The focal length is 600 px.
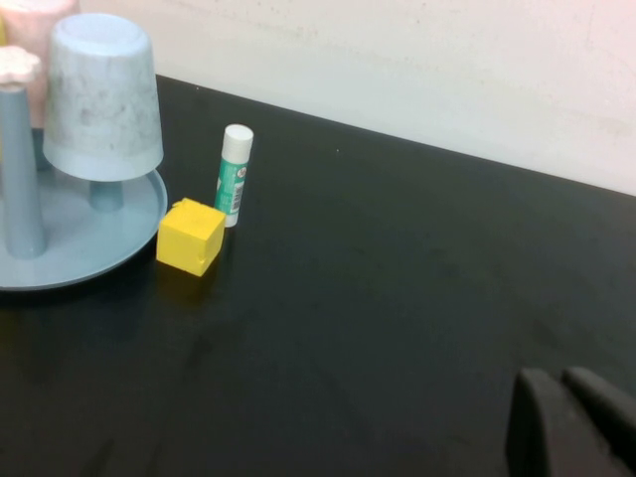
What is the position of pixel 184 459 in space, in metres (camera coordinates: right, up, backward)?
(-0.060, -0.102, -0.287)

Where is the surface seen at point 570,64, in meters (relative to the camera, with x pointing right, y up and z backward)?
(0.219, 0.154, -0.510)

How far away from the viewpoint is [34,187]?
33.2 cm

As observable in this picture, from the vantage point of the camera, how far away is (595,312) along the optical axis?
0.441m

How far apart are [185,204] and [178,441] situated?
148 mm

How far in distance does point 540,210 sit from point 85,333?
38.6 cm

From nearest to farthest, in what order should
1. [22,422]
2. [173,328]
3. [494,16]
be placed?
[22,422] < [173,328] < [494,16]

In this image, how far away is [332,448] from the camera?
310 mm

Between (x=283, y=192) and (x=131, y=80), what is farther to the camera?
(x=283, y=192)

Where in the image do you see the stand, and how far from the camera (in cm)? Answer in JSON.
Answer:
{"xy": [90, 249], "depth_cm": 36.5}

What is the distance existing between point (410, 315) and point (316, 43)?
0.859 feet

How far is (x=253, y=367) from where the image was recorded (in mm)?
334

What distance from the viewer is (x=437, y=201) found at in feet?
1.635

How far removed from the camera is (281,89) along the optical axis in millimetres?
550

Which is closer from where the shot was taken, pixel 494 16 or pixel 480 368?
pixel 480 368

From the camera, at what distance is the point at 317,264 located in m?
0.408

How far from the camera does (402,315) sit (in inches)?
15.41

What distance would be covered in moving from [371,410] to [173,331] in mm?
119
